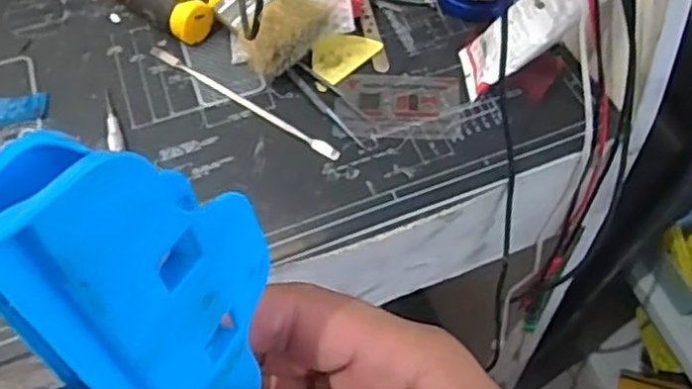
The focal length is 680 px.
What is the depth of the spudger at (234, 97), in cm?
46.3
